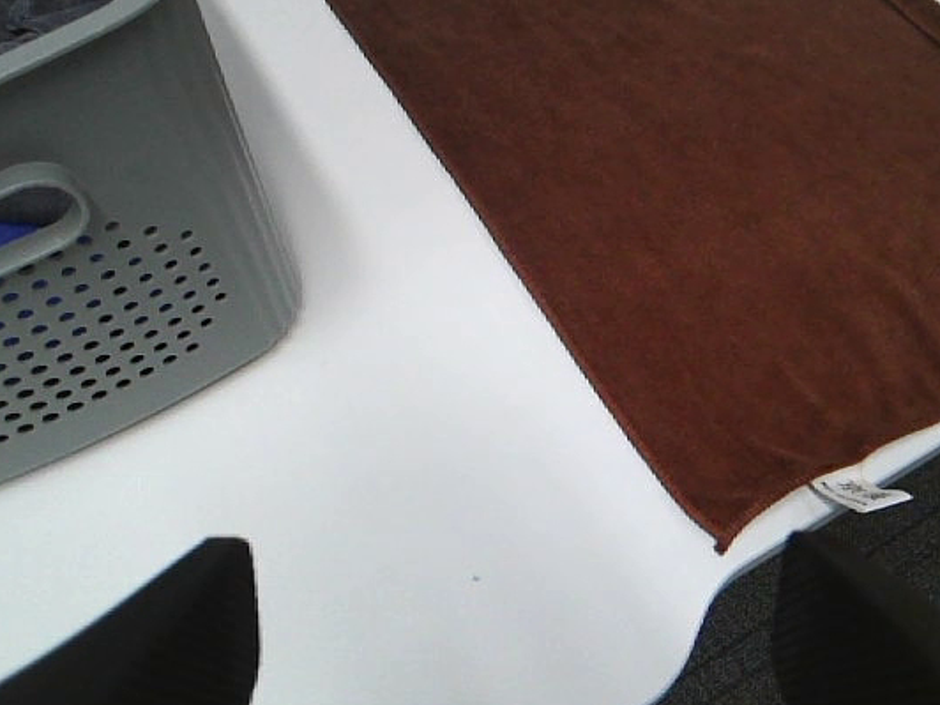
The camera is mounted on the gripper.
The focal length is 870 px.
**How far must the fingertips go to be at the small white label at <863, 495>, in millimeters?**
295 millimeters

